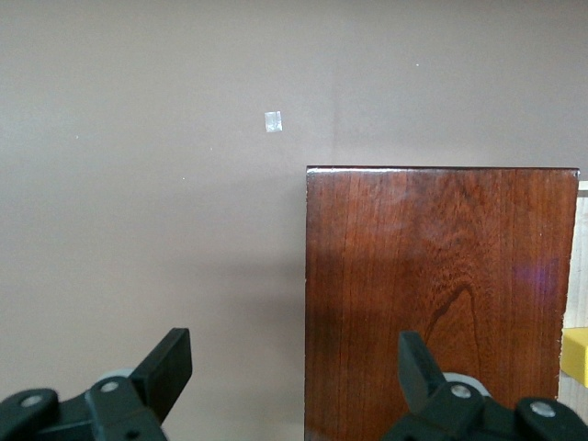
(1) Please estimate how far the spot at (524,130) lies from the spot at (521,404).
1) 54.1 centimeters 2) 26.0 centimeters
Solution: 1)
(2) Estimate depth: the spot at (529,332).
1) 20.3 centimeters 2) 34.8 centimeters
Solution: 2)
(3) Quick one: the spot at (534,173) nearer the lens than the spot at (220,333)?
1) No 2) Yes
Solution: 2)
